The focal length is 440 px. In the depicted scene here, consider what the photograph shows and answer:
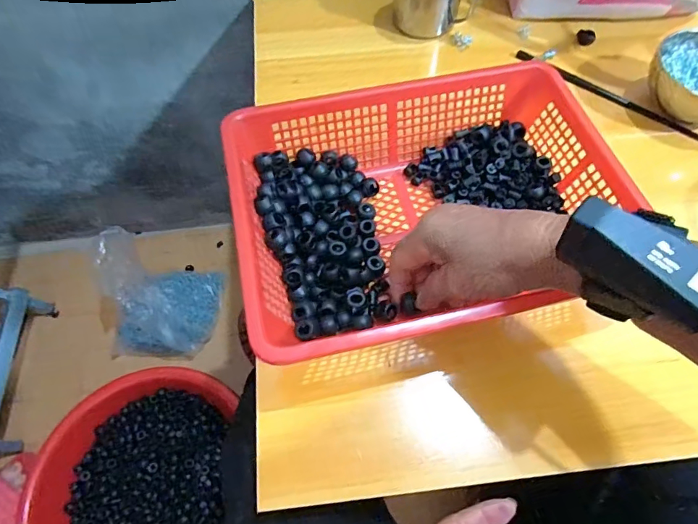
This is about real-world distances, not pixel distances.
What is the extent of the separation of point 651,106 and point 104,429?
2.903 ft

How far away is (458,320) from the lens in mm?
287

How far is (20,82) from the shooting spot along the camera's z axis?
2.114ft

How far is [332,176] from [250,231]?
0.375 ft

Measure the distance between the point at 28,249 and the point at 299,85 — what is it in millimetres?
791

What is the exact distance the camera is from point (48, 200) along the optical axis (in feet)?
2.932

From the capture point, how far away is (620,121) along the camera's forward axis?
0.467 m

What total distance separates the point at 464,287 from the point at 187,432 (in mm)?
608

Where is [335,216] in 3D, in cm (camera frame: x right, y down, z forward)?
(-1.2, -3.9, 38.2)

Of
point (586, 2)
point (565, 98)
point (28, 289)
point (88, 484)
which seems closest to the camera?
point (565, 98)

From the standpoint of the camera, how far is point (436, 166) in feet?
1.370

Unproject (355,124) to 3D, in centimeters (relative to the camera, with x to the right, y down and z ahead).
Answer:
(0.6, -12.6, 39.9)

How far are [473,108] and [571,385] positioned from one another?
25.7 cm

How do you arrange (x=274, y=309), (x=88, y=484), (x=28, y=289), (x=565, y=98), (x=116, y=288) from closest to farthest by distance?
(x=274, y=309) < (x=565, y=98) < (x=88, y=484) < (x=116, y=288) < (x=28, y=289)

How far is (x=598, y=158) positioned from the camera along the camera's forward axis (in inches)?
13.71

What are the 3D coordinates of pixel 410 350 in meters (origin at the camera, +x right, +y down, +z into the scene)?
(0.048, 0.070, 0.346)

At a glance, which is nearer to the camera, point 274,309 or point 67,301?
point 274,309

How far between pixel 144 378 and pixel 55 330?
12.56 inches

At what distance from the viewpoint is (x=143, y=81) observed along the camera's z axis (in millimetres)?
667

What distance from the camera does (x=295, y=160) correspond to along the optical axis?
0.403 m

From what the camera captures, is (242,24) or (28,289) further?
(28,289)

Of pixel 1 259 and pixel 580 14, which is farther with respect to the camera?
pixel 1 259

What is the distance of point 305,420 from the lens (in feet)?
1.047
